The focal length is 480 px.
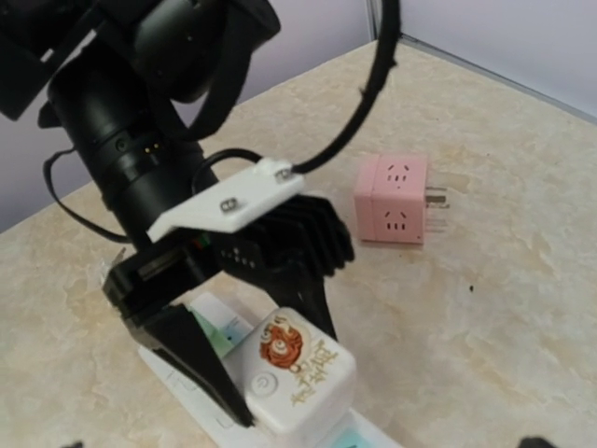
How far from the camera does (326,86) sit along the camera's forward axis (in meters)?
0.659

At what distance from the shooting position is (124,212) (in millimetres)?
226

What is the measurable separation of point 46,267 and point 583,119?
64.9 cm

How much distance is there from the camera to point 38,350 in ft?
1.366

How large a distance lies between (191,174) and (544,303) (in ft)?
0.951

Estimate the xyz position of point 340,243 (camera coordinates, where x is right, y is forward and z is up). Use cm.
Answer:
(1.6, 16.2, -0.6)

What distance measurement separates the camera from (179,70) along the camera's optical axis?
0.680ft

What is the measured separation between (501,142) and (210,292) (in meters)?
0.350

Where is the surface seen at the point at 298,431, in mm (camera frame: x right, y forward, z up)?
(2, 216, -99)

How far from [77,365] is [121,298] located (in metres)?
0.247

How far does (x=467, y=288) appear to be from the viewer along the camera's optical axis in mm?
376

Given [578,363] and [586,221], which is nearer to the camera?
[578,363]

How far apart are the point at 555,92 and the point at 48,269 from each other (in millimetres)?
657

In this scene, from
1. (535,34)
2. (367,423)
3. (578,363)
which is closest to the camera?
(367,423)

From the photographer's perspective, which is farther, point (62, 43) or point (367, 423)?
point (367, 423)

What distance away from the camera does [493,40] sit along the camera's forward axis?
1.994 ft

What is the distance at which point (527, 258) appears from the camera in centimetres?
38.4

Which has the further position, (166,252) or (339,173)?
(339,173)

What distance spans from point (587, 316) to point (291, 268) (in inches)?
11.72

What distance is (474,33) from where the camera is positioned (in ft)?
2.079

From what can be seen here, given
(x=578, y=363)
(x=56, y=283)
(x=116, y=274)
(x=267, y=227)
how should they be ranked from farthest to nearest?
(x=56, y=283)
(x=578, y=363)
(x=116, y=274)
(x=267, y=227)

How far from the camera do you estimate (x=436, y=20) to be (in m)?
0.688

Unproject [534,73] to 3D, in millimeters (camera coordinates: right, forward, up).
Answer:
(320, 575, 200)
